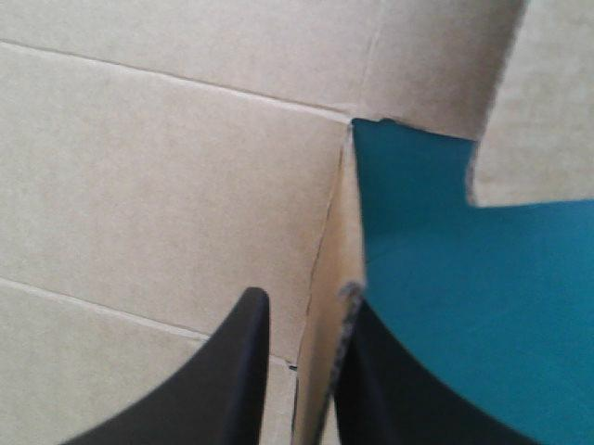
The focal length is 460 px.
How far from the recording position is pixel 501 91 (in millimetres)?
82

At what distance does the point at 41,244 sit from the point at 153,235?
0.170 ft

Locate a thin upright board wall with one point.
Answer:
(327, 260)

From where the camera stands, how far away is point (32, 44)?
0.524 ft

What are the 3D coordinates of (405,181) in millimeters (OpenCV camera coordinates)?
(33, -6, 138)

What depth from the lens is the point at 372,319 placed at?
0.333 ft

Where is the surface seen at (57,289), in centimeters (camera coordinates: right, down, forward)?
(-10.1, 3.8, 19.5)

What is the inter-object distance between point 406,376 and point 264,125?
3.73 inches

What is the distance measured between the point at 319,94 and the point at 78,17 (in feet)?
0.276

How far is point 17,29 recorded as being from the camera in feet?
0.522

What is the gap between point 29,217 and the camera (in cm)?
18.6

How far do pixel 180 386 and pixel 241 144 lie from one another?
0.094m

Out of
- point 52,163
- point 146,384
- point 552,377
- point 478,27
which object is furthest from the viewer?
point 146,384

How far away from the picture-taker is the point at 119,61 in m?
0.155

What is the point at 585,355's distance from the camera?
0.145 metres

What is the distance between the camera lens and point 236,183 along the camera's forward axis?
0.524 ft

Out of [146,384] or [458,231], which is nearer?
[458,231]

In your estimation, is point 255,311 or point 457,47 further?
point 457,47
